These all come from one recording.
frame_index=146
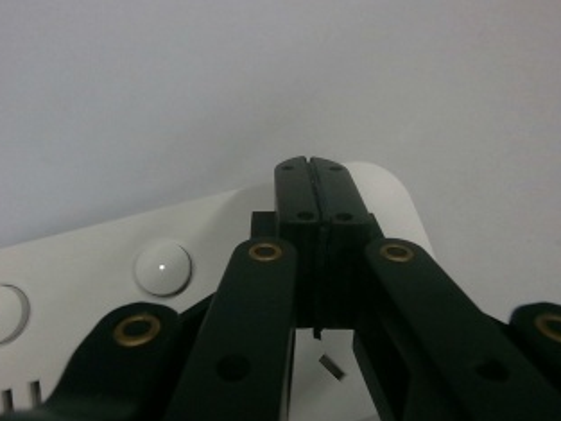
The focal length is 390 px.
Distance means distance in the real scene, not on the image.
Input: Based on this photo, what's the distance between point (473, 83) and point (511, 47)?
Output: 3.0 centimeters
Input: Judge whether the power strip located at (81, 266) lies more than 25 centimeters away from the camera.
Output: no
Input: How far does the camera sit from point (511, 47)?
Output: 17.3 centimeters
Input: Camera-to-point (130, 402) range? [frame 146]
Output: 4.8 centimeters
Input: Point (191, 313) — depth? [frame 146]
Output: 7.0 centimeters
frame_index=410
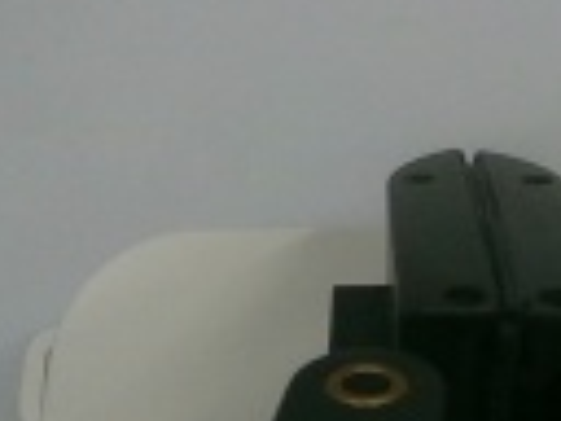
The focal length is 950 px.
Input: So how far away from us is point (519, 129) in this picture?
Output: 15.3 centimeters
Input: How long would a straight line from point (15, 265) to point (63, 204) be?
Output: 1.2 centimeters
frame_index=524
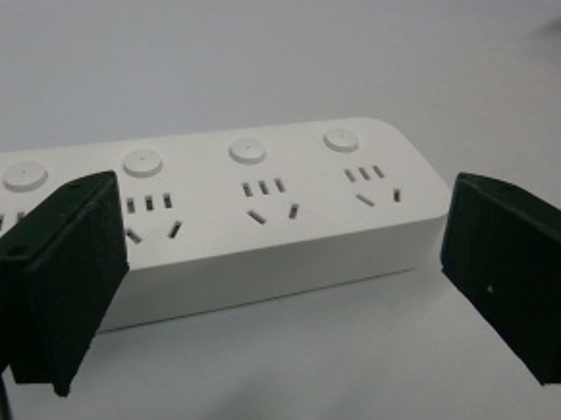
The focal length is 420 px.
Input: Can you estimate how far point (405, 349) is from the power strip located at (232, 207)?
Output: 7.7 centimeters
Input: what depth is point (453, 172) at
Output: 22.8 centimeters
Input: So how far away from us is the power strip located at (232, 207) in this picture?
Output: 14.6 centimeters
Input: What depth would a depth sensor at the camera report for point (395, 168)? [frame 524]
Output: 17.3 centimeters
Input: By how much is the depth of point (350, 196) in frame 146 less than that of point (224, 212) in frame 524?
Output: 5.4 centimeters
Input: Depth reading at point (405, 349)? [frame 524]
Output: 14.5 centimeters
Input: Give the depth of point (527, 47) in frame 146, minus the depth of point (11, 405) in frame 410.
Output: 3.4 centimeters
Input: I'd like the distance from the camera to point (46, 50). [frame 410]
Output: 17.1 centimeters
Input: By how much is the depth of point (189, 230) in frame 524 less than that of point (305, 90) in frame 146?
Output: 2.1 centimeters
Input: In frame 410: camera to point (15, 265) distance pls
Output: 15.1 centimeters
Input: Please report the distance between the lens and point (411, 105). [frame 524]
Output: 28.1 centimeters
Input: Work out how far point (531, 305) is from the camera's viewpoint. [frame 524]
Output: 8.0 centimeters
